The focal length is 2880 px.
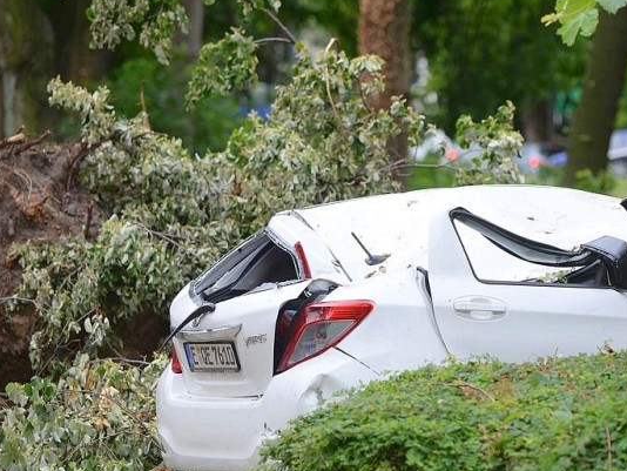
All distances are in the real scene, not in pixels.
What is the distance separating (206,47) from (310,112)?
6.70 feet

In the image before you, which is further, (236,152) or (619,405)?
(236,152)

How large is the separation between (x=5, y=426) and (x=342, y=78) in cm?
591

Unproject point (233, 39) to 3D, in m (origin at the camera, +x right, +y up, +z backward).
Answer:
(-0.68, 1.65, -24.31)

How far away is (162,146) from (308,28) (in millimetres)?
44322

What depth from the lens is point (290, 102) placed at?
22.7m

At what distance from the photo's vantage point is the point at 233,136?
72.4 ft

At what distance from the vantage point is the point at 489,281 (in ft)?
44.8

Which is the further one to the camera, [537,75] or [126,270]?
[537,75]

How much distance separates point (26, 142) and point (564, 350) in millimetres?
9004

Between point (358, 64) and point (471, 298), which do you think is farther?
point (358, 64)

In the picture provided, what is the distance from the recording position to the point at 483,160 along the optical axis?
22413mm

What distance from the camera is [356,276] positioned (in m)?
13.8

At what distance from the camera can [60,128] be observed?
42.3 m

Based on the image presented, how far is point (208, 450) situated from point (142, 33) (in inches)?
447

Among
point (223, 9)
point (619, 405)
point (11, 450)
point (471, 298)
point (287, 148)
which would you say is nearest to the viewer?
point (619, 405)

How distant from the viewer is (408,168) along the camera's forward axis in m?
22.8

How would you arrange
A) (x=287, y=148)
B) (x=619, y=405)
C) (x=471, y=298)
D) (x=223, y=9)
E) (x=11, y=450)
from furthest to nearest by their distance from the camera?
(x=223, y=9), (x=287, y=148), (x=11, y=450), (x=471, y=298), (x=619, y=405)

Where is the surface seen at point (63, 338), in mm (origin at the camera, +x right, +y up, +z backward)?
(-1730, -717, -19987)

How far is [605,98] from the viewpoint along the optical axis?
3675cm

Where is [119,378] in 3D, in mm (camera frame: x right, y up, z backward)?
(-1234, -910, -18291)

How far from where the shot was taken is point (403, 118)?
75.0ft

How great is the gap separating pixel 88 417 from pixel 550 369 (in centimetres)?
621
